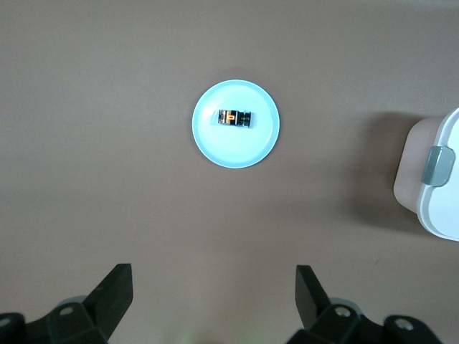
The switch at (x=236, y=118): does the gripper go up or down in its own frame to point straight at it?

Up.

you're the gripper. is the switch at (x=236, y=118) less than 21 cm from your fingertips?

No.

